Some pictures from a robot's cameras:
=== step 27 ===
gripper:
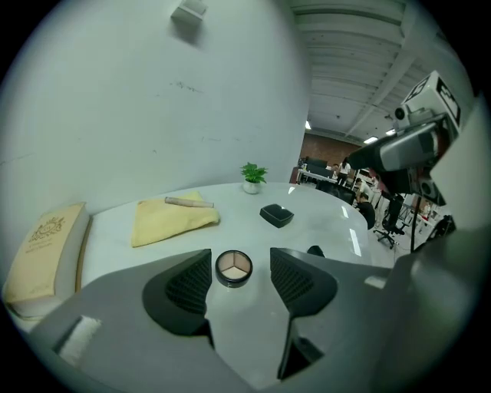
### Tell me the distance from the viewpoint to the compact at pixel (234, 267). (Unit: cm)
13.6 cm.

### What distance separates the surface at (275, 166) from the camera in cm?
99.6 cm.

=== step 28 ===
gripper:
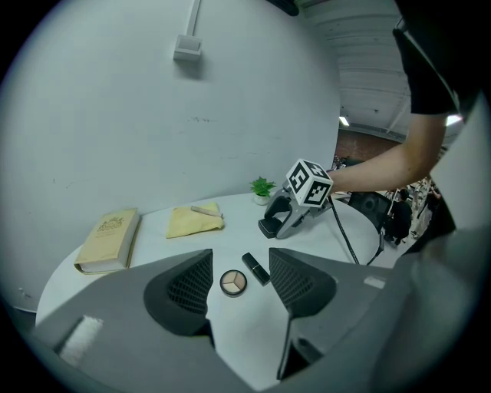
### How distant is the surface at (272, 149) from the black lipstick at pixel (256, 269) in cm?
60.7 cm.

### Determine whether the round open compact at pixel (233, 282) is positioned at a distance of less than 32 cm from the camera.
Yes.

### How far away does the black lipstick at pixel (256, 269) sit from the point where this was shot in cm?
20.3 cm.

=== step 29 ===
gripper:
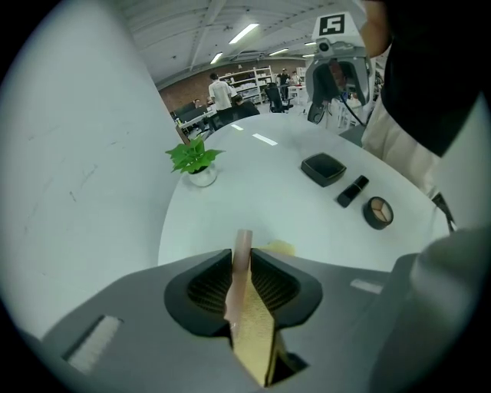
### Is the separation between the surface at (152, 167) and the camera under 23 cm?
No.

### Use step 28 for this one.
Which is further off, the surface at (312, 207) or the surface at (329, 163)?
The surface at (329, 163).

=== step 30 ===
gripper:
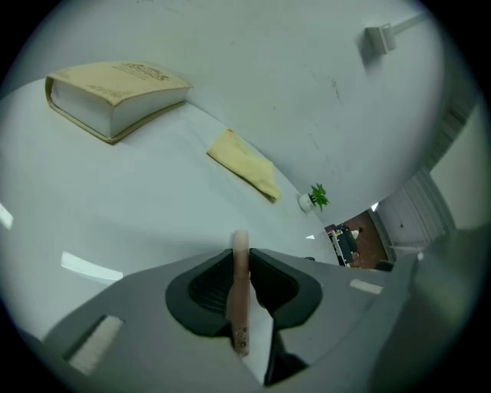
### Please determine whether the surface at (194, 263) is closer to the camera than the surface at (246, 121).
Yes.

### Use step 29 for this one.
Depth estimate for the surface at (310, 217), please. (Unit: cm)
15.5 cm.

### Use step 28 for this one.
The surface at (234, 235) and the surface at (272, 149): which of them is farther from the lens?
The surface at (272, 149).

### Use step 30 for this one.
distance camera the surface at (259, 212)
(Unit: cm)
19.6 cm.

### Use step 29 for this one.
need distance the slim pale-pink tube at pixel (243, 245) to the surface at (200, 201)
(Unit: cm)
14.7 cm.

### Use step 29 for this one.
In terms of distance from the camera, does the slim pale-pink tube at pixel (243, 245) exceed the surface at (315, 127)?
No.

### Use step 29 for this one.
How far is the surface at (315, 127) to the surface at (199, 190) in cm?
41.7 cm.

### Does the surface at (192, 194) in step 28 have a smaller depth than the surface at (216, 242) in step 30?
No.

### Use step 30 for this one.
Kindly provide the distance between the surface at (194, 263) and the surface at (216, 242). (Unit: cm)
3.9 cm.

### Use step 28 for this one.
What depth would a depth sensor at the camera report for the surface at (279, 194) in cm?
33.0 cm.

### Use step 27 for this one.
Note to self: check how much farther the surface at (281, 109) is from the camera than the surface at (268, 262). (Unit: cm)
58.3 cm.

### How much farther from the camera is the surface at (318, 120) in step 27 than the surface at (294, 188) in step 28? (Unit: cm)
314.8 cm.

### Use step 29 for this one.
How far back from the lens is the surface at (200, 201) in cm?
22.9 cm.

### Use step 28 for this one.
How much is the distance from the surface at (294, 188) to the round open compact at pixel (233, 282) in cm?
22.9 cm.

